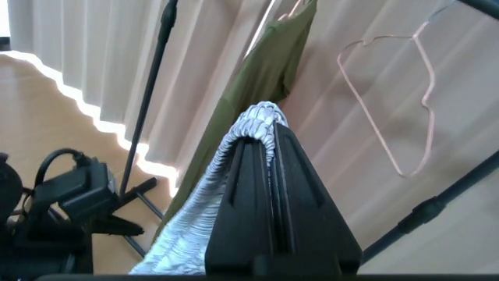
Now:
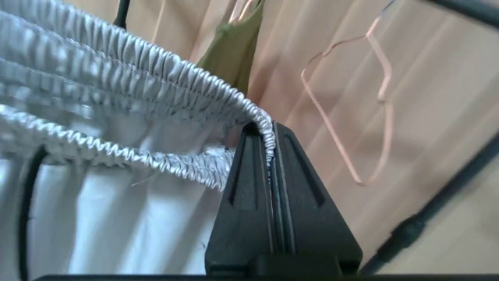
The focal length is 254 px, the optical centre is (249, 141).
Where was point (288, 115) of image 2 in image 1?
[319, 97]
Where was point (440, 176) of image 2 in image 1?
[460, 161]
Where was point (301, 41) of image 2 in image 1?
[340, 27]
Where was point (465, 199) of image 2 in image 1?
[481, 183]
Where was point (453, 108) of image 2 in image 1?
[483, 99]
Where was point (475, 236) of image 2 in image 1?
[485, 217]
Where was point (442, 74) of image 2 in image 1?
[478, 65]
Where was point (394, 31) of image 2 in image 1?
[435, 21]
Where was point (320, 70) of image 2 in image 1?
[356, 56]
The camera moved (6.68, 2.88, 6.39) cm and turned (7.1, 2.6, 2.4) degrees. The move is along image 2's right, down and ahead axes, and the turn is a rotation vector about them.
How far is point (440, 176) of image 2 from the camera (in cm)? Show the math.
Match in image 1: (460, 161)
Lens distortion: small
With the camera's turn undone = (460, 161) rotated by (-7.1, -2.6, -2.4) degrees = (445, 183)
Parallax in y = 183 − 176 = 7 px, too small to triangulate
Estimated depth ≈ 66.2 cm
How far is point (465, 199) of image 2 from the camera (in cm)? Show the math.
Match in image 1: (481, 183)
Lens distortion: small
With the camera's turn undone = (481, 183) rotated by (-7.1, -2.6, -2.4) degrees = (468, 204)
Parallax in y = 204 − 199 = 5 px, too small to triangulate
Estimated depth ≈ 66.2 cm
